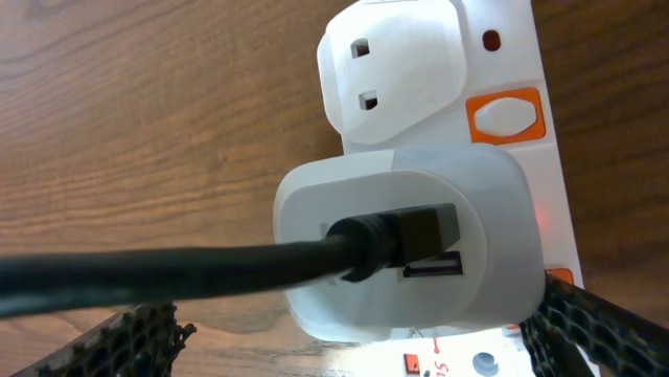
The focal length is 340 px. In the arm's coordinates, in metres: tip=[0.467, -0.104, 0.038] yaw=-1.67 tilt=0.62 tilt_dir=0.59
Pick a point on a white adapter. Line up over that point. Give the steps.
White adapter: at (478, 298)
Going straight down, the gripper lands at: (330, 311)
Error right in the image ≈ 0.038 m
Error up in the image ≈ 0.010 m
Image right, in the arm's axes = (cos(yaw), sin(yaw)) = (cos(-1.67), sin(-1.67)) = (-0.099, -0.995)
Image up, in the arm's axes = (-sin(yaw), cos(yaw)) = (0.995, -0.099)
Move = error right × image right + error up × image up = 0.038 × (-0.099, -0.995) + 0.010 × (0.995, -0.099) = (0.006, -0.039) m
Goal = tip + move = (0.467, -0.104) + (0.006, -0.039) = (0.473, -0.143) m
Length of the move = √(0.006² + (-0.039)²) = 0.039 m
Lined up to begin with (within 0.02 m)? 0.039 ≥ 0.02, so no
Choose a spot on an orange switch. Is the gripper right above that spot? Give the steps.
Orange switch: at (506, 115)
Going straight down, the gripper lands at: (330, 311)
Error right in the image ≈ 0.046 m
Error up in the image ≈ 0.057 m
Image right, in the arm's axes = (cos(yaw), sin(yaw)) = (cos(-1.67), sin(-1.67)) = (-0.099, -0.995)
Image up, in the arm's axes = (-sin(yaw), cos(yaw)) = (0.995, -0.099)
Move = error right × image right + error up × image up = 0.046 × (-0.099, -0.995) + 0.057 × (0.995, -0.099) = (0.052, -0.051) m
Goal = tip + move = (0.467, -0.104) + (0.052, -0.051) = (0.519, -0.155) m
Length of the move = √(0.052² + (-0.051)²) = 0.073 m
Lined up (within 0.02 m)? 0.073 ≥ 0.02, so no
